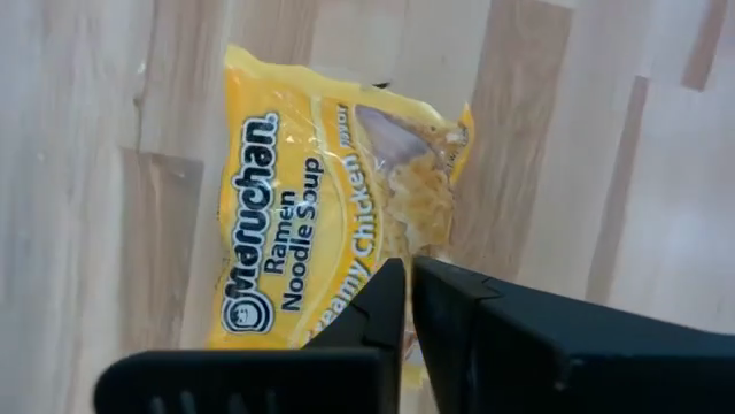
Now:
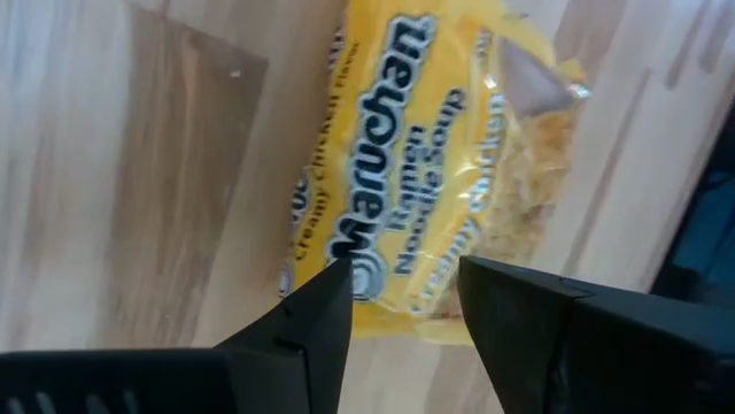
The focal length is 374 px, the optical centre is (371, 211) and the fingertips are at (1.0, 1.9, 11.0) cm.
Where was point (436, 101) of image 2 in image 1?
[298, 170]
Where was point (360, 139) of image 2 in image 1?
[240, 208]
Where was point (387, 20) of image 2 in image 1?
[241, 123]
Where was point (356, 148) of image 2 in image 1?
[239, 214]
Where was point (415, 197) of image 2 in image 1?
[285, 246]
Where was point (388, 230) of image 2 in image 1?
[267, 273]
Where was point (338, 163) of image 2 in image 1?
[226, 227]
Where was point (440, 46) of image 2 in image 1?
[287, 130]
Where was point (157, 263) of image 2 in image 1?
[148, 308]
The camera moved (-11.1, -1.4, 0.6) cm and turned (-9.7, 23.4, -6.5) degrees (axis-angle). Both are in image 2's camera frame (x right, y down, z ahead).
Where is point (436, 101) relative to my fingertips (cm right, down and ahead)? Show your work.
Match in image 1: (298, 170)
Lens distortion: small
Without the rotation = (298, 170) rotated by (9.7, -23.4, 6.5) degrees = (118, 69)
Parallax in x = 118 - 436 = -318 px
Pixels from centre = 118 - 371 = -253 px
Depth = (focal length × move right - pixels from centre × move ahead) / parallax = (374 × (-11.1) - (-253) × 0.6) / (-318) = (-4151.4 - (-151.8)) / (-318) = -3999.6 / (-318) = 12.6 cm
Right of the camera = (x - centre x) × depth / focal length = (436 - 371) × 12.6 / 374 = 2.2 cm
Down from the camera = (y - centre y) × depth / focal length = (101 - 211) × 12.6 / 374 = -3.7 cm
From the fingertips = (right, down, depth) - fingertips = (2.2, -3.7, 12.6) - (1.0, 1.9, 11.0) = (1.2, -5.6, 1.6) cm
Between the fingers? no
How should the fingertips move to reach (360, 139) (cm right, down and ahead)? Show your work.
Match in image 1: (240, 208)
Lens distortion: small
Without the rotation = (240, 208) rotated by (9.7, -23.4, 6.5) degrees = (26, 103)
Parallax in x = 26 - 360 = -334 px
Pixels from centre = 26 - 371 = -345 px
Depth = (focal length × move right - pixels from centre × move ahead) / parallax = (374 × (-11.1) - (-345) × 0.6) / (-334) = (-4151.4 - (-207)) / (-334) = -3944.4 / (-334) = 11.8 cm
Right of the camera = (x - centre x) × depth / focal length = (360 - 371) × 11.8 / 374 = -0.3 cm
Down from the camera = (y - centre y) × depth / focal length = (139 - 211) × 11.8 / 374 = -2.3 cm
From the fingertips = (right, down, depth) - fingertips = (-0.3, -2.3, 11.8) - (1.0, 1.9, 11.0) = (-1.3, -4.2, 0.8) cm
Between the fingers? no
